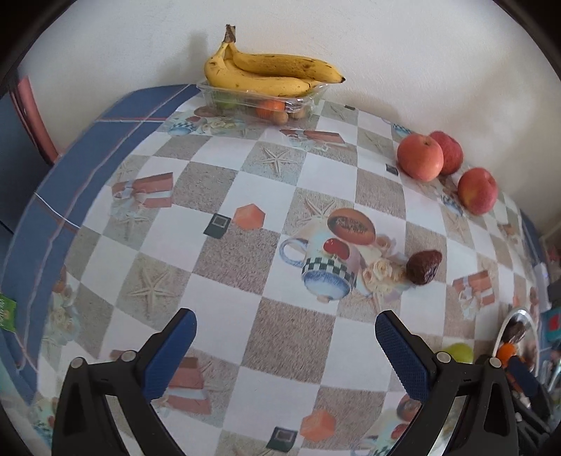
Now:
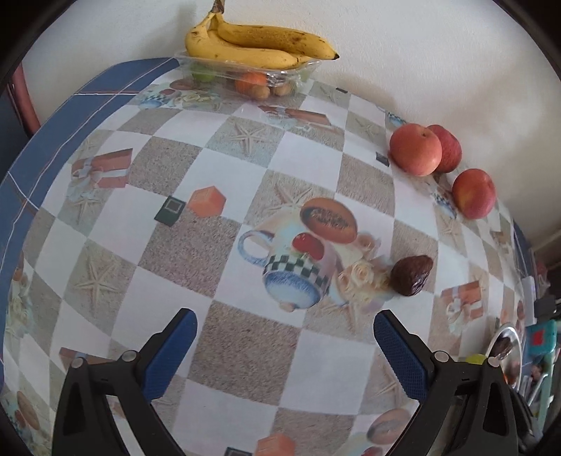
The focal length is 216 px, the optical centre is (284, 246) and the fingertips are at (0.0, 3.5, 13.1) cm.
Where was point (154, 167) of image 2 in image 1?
[197, 189]
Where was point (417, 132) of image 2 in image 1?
[420, 142]
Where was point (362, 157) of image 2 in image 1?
[374, 170]
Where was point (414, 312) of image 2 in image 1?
[429, 299]
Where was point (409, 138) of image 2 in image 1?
[413, 148]
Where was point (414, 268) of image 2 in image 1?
[424, 261]
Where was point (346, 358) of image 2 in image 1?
[374, 340]
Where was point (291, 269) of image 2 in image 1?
[324, 268]
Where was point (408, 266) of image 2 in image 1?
[419, 259]
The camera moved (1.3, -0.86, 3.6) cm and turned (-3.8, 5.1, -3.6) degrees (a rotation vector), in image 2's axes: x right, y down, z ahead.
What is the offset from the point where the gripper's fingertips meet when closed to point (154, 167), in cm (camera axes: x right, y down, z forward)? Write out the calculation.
In image 1: (197, 189)
Lens distortion: too large to triangulate
Depth by eye ≈ 16.7 cm
Right of the camera ≈ -12.2 cm
Down from the camera ≈ -7.4 cm
From the fingertips = (right, down, depth) - fingertips = (-12.2, -7.4, 16.7) - (0.0, 3.5, 13.1) = (-12.2, -10.9, 3.6) cm
Would closing now pinch that exact spot? no
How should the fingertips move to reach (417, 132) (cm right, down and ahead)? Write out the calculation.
In image 1: (420, 142)
Lens distortion: too large to triangulate
Depth by eye ≈ 20.1 cm
Right of the camera ≈ 16.5 cm
Down from the camera ≈ -14.1 cm
From the fingertips = (right, down, depth) - fingertips = (16.5, -14.1, 20.1) - (0.0, 3.5, 13.1) = (16.5, -17.6, 7.0) cm
Would closing now pinch that exact spot? no
